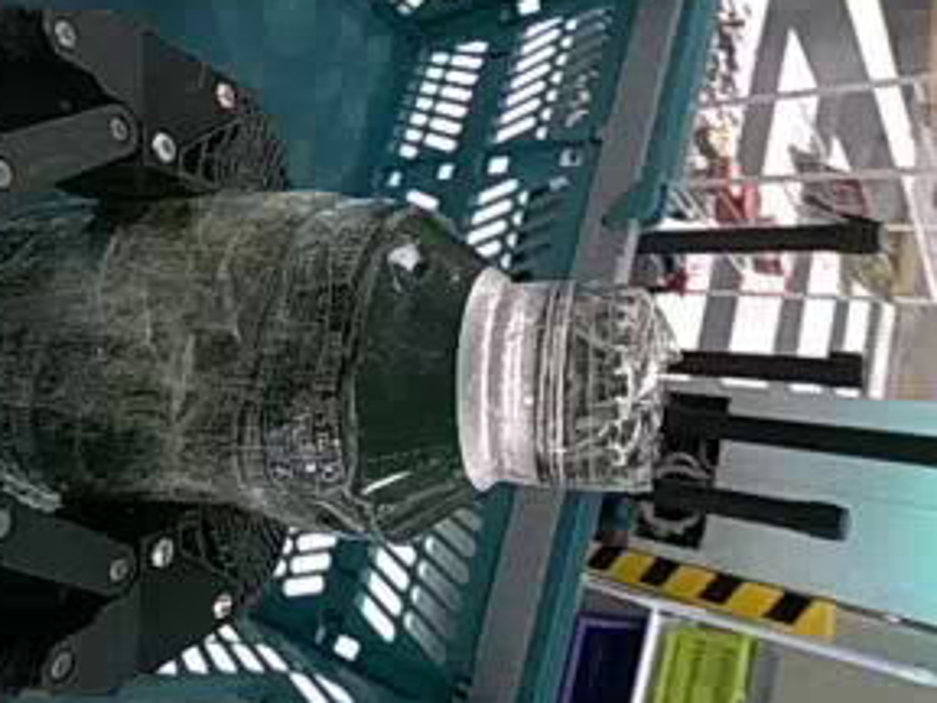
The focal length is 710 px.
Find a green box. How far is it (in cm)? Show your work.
Position in the image: (704, 681)
Edges: (654, 677), (743, 695)
Size in pixels = sqrt((743 - 654)^2 + (695 - 677)^2) = 91 px
Real size: about 20.6 cm
Distance from the camera = focal length * real size / size in pixels = 710 * 20.6 / 91 = 160.7 cm
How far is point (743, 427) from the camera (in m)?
1.282
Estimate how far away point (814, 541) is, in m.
1.868
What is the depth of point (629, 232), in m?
0.363
